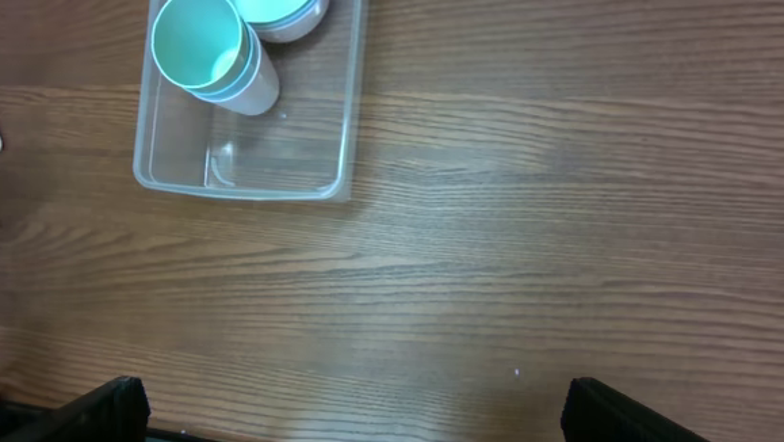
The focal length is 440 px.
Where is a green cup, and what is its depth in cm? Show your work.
Position in the image: (199, 39)
Endpoints: (150, 46), (249, 46)
Apparent size = 249 - 150 = 99 px
Physical size ~ 7.8 cm
Depth = focal length * physical size / apparent size = 440 * 7.8 / 99 = 34.7 cm
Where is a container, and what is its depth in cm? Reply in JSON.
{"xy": [214, 153], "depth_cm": 46.8}
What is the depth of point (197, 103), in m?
0.44
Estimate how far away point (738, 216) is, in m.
0.37
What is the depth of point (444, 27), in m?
0.43
